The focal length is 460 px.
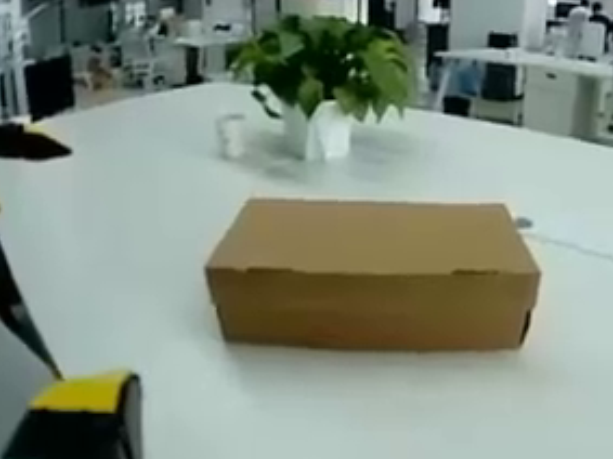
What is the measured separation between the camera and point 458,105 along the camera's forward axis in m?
3.97

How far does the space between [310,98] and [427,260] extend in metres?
0.47

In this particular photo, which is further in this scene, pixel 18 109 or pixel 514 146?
pixel 18 109

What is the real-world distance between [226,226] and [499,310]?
0.43 meters

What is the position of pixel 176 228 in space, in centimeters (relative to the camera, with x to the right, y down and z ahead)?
(-19.9, 0.2, 67.8)

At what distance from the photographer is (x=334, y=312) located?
40.4cm

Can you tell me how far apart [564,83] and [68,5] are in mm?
6205

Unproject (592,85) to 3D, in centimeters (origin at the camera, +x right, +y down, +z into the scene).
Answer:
(205.6, -102.3, 270.9)

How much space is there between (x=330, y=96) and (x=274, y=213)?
432 millimetres

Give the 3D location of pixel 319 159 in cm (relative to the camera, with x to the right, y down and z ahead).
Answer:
(2.6, -14.5, 93.9)

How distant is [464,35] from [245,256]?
18.313 ft

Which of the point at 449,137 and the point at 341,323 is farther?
the point at 449,137

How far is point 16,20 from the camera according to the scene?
166.7cm

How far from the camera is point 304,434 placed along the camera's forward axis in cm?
34.0

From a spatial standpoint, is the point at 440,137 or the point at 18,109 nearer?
the point at 440,137

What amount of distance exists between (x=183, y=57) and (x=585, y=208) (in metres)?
5.94

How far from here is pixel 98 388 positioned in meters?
0.10

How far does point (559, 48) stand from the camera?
432.5 cm

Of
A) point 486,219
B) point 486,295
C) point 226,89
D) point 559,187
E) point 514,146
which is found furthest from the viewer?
point 226,89

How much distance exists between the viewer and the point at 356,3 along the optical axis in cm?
555.5

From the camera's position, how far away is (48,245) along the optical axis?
0.64 m

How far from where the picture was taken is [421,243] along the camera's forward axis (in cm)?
42.0

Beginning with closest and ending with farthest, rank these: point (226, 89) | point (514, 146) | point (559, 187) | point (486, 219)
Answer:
point (486, 219)
point (559, 187)
point (514, 146)
point (226, 89)
